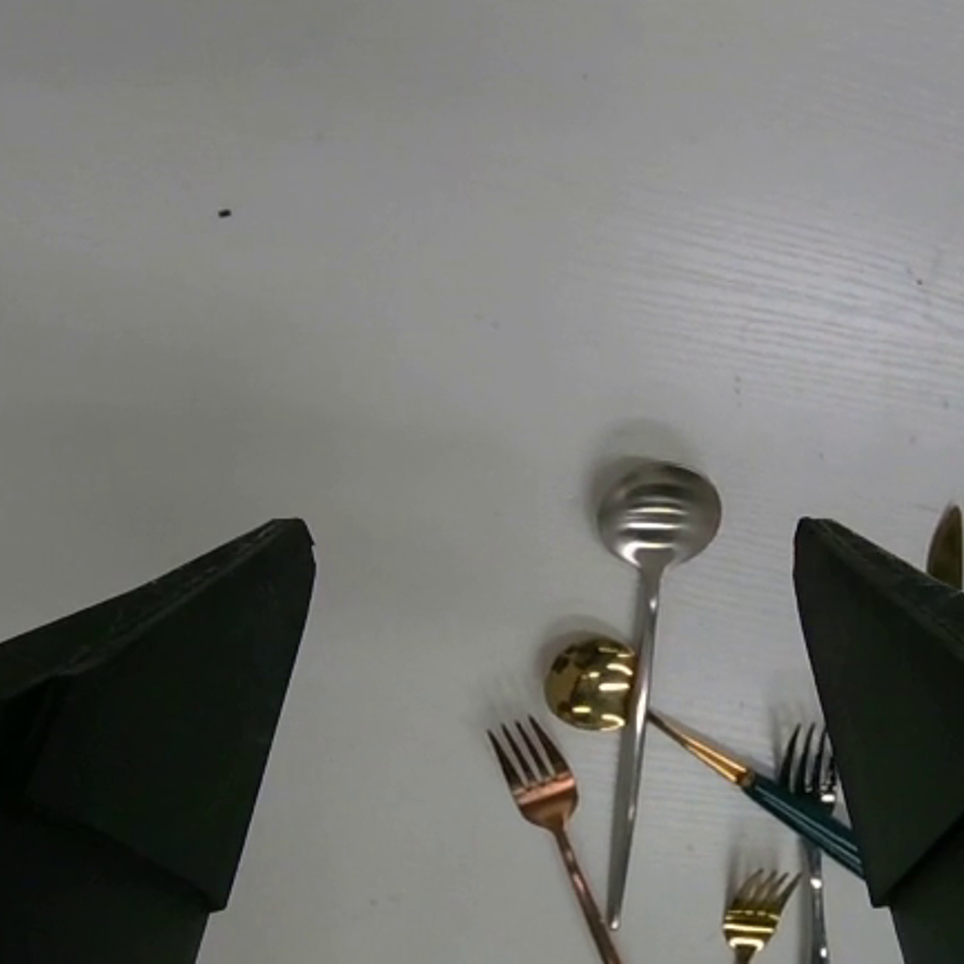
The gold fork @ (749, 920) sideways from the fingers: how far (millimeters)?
Laterally, the gold fork @ (749, 920) lies away from the gripper tips by 80 mm right.
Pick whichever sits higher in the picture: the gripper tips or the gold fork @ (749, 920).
In the picture, the gripper tips appear higher than the gold fork @ (749, 920).
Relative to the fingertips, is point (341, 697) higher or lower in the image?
In the image, point (341, 697) appears lower than the fingertips.
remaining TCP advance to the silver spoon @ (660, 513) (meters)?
Moving straight along its axis, the tool tip reaches the level of the silver spoon @ (660, 513) after 0.109 m.
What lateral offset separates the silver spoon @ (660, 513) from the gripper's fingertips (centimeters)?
Measured sideways from the fingers, the position of the silver spoon @ (660, 513) is 3.7 cm right.
